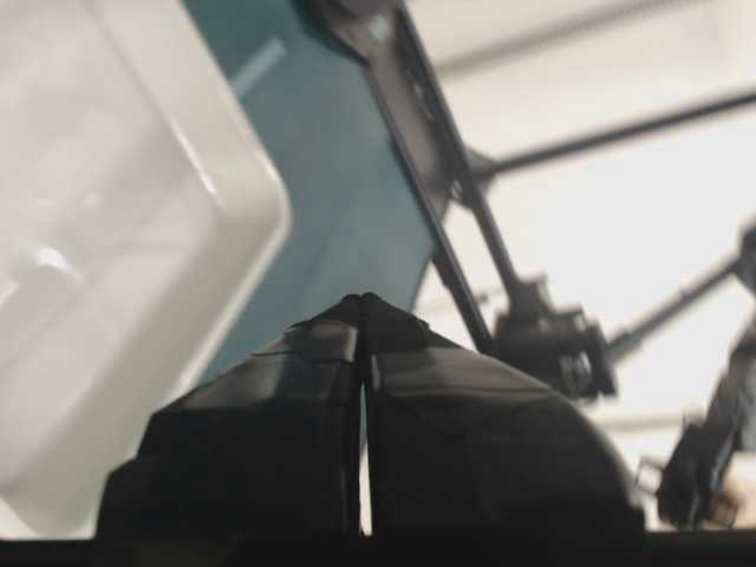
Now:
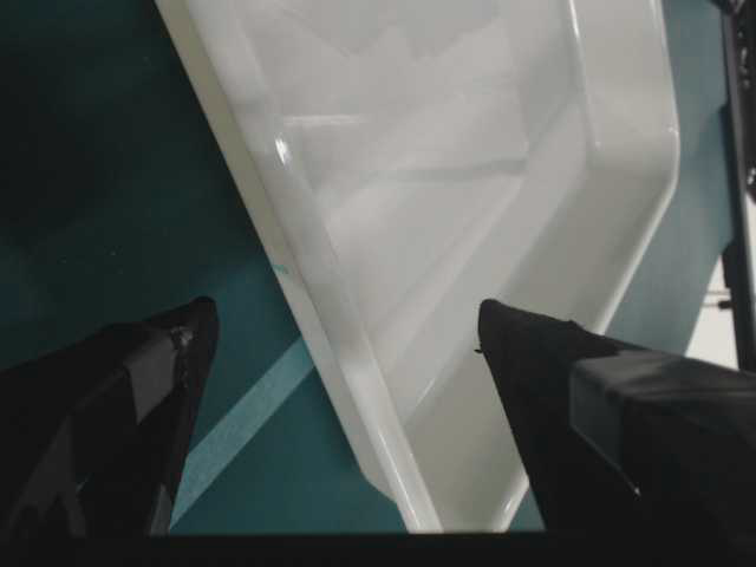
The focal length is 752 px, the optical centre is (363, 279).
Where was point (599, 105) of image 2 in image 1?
[211, 174]
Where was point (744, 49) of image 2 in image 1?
[417, 86]
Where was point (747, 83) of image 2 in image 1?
[429, 115]
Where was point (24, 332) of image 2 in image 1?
out of view
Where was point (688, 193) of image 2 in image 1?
[361, 220]
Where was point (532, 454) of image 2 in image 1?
on the gripper
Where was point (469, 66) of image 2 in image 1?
[47, 174]
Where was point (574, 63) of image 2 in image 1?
[179, 145]
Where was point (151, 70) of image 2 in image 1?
out of view
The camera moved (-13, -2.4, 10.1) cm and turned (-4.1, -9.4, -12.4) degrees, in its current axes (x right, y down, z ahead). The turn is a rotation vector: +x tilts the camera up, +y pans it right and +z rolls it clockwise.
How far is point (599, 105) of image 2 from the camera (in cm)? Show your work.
Match in image 1: (211, 174)
Lens distortion: small
Corrected for the turn = (211, 174) rotated by (4.1, 9.4, 12.4) degrees = (366, 104)
Shift in x = 366 - 599 = -233 px
Pixels from centre = 366 - 363 = 3 px
Depth = (focal length * move right - pixels from centre * move ahead) / shift = (752 * (-13) - 3 * 10.1) / (-233) = (-9776 - 30.3) / (-233) = -9806.3 / (-233) = 42.1 cm
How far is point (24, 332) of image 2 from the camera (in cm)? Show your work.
Match in image 1: out of view, so can't triangulate
Estimated depth: about 16.6 cm
